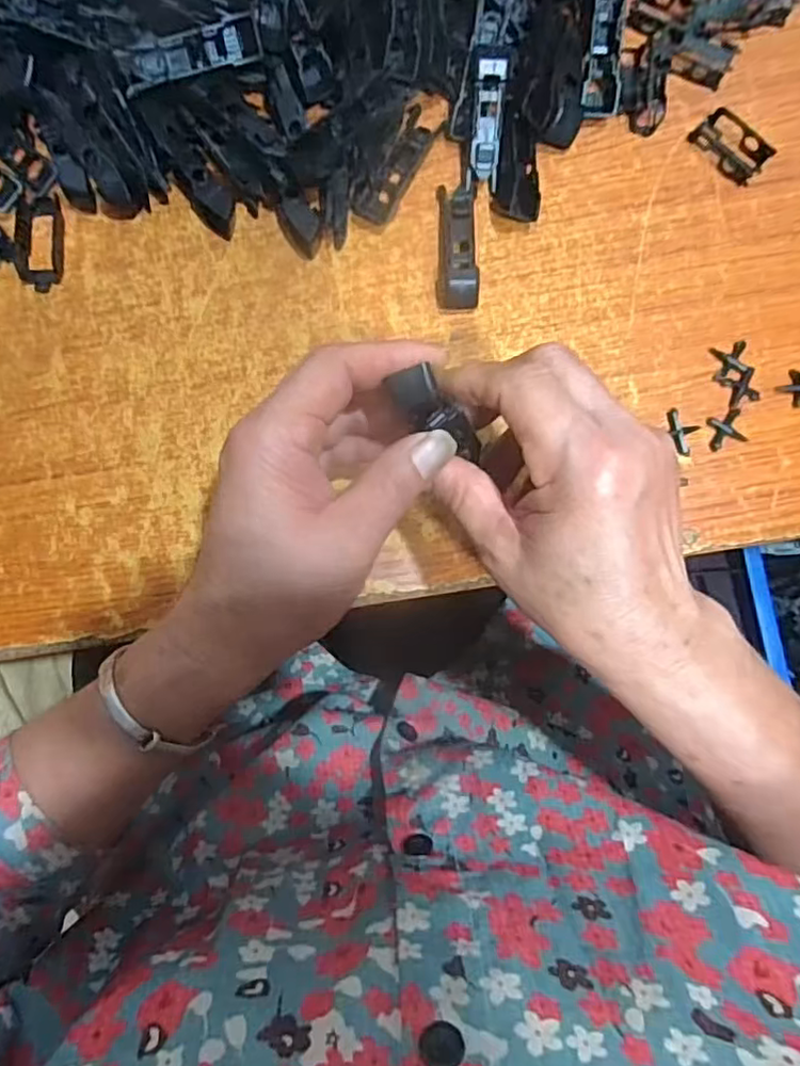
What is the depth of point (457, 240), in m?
0.34
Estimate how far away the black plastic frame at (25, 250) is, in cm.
35.5
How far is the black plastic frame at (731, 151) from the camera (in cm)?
34.2
